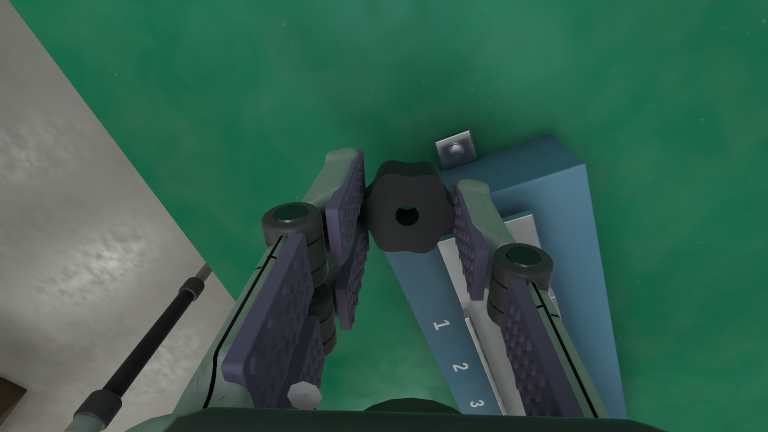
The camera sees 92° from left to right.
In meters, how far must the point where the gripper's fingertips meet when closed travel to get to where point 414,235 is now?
0.010

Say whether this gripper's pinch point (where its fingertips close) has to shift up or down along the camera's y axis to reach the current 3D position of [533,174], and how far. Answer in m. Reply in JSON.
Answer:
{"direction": "up", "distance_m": 0.026}

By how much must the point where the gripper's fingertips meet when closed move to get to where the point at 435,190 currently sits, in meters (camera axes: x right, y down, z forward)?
(0.009, -0.012, -0.001)

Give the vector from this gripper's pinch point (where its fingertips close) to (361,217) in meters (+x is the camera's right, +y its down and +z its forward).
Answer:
(-0.017, -0.002, 0.005)

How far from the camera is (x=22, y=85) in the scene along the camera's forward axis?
1057 millimetres

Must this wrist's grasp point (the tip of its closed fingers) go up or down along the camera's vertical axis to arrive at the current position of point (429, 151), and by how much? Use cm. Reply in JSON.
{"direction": "up", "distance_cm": 4.7}

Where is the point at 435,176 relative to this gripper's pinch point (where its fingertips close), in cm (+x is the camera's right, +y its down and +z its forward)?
(0.9, -1.7, -0.3)

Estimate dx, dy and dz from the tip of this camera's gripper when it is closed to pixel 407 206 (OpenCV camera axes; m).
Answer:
(0.001, -0.007, 0.020)

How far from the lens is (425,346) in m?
0.342

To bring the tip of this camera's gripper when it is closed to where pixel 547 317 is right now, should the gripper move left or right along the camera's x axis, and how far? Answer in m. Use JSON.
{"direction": "right", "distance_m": 0.026}

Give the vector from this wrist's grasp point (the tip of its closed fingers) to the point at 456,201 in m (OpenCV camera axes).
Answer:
(0.017, -0.008, 0.001)

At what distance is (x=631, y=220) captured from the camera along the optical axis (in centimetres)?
26.9

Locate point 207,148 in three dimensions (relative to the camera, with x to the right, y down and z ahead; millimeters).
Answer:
(-123, -47, 261)

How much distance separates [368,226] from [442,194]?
3.0cm

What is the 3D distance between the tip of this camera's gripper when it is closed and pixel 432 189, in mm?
15

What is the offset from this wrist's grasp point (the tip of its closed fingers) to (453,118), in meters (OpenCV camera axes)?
(0.036, -0.066, 0.109)

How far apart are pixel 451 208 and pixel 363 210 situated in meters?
0.032

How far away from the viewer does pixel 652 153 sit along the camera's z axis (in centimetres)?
24.5

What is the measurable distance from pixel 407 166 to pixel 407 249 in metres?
0.032

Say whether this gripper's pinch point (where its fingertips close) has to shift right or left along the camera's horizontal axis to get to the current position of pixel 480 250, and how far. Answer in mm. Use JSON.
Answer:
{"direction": "right", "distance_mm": 18}
